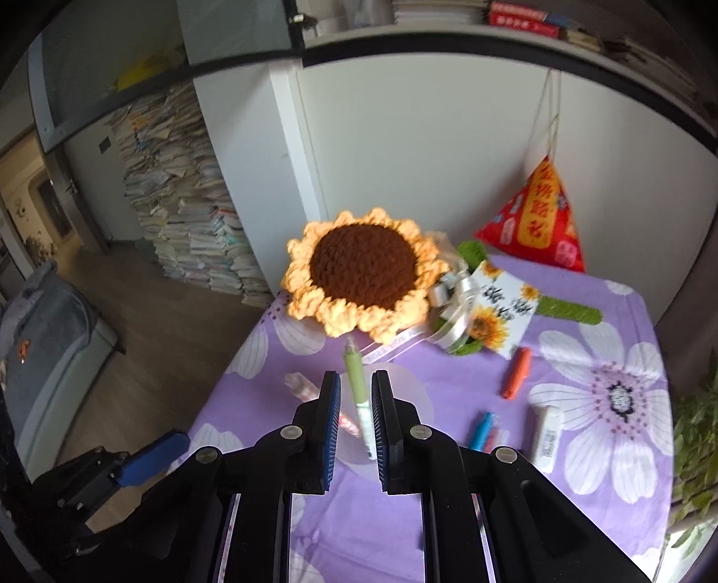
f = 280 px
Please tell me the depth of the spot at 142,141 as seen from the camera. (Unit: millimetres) 738 millimetres.
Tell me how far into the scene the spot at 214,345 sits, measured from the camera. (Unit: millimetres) 1022 millimetres.
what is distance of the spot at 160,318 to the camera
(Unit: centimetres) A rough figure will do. 118 centimetres.
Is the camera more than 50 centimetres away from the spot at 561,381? No.
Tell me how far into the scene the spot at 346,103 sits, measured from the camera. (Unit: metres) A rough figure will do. 0.48 metres.
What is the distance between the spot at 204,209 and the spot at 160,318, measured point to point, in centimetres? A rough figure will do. 68 centimetres.
